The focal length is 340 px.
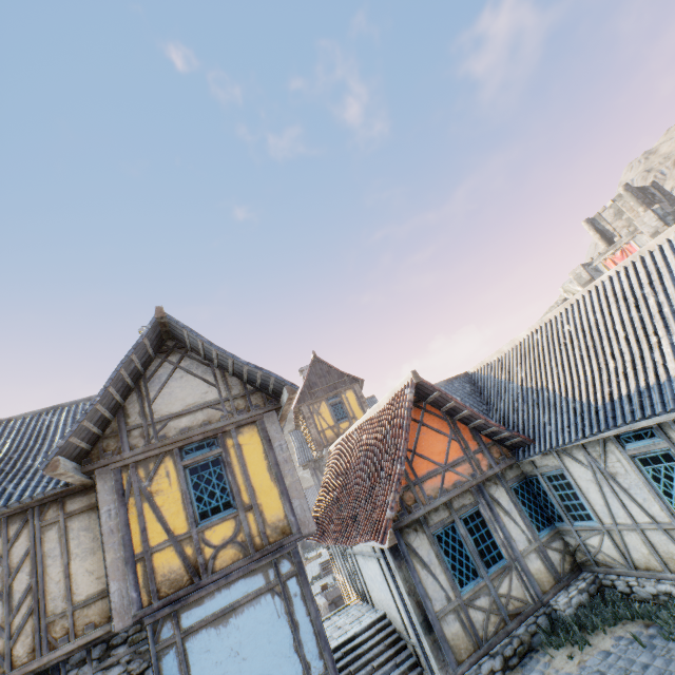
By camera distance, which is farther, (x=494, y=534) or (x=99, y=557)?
(x=494, y=534)

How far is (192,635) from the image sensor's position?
20.8 feet

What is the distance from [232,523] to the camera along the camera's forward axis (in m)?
7.44

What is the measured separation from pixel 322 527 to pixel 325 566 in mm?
14254

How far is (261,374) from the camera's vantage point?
837cm

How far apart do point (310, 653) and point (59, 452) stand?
245 inches

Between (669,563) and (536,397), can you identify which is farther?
(536,397)

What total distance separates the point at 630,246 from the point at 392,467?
39117 millimetres

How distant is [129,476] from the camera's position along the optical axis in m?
7.36

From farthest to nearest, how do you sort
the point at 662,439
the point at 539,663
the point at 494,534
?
the point at 494,534 > the point at 539,663 > the point at 662,439

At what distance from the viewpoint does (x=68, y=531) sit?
290 inches

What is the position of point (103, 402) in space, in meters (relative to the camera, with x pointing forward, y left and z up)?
(7.16, 4.96, -1.38)

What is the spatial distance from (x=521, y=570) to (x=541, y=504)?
181 centimetres

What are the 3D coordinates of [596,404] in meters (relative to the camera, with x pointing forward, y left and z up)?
(7.34, -5.63, -1.46)

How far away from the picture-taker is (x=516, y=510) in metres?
8.91

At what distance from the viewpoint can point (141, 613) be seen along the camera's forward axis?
633 cm

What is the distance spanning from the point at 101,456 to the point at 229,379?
3.16 m

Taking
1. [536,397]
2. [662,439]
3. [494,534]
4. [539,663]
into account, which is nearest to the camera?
[662,439]

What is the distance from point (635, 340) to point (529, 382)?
3.00 metres

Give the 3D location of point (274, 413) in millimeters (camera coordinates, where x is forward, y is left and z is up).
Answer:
(8867, 1649, -2009)

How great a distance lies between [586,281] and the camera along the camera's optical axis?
3691cm

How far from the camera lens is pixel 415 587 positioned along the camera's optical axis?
7.48 m

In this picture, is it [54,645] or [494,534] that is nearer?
[54,645]
